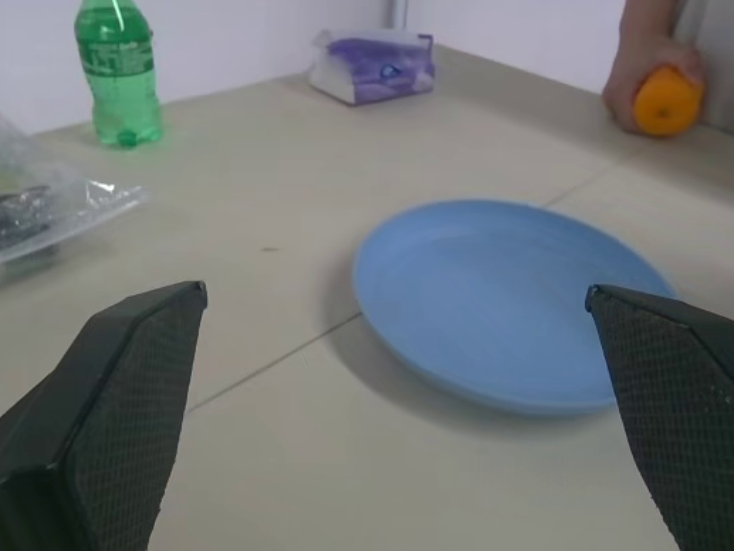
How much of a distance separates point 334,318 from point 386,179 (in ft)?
0.655

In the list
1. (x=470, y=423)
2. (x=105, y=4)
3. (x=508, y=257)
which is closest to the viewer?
(x=470, y=423)

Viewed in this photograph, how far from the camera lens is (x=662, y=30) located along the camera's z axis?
657 millimetres

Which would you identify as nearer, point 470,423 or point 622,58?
point 470,423

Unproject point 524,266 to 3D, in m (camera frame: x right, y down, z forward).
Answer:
(0.109, -0.007, 0.391)

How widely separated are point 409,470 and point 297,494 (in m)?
0.052

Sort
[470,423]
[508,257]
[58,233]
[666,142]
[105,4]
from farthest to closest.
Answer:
[666,142] > [105,4] > [508,257] > [58,233] > [470,423]

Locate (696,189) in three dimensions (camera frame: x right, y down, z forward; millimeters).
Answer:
(312, -82, 535)

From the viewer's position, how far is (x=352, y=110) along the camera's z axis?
65.4cm

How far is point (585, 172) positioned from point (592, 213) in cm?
8.7

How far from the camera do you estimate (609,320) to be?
9.9cm

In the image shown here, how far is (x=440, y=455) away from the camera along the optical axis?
269 mm

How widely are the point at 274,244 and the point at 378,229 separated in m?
0.077

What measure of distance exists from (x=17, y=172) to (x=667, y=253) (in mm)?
474

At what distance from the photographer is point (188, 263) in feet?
1.250

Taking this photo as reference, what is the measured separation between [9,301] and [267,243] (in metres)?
0.170

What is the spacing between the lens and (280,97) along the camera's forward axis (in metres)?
0.676

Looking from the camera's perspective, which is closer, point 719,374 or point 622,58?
point 719,374

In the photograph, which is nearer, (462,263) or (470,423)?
(470,423)

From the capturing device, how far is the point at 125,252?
38.9cm

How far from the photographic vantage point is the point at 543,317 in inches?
13.70

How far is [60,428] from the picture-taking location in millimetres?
59

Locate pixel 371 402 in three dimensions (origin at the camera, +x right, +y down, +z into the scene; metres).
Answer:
(0.002, 0.066, 0.292)
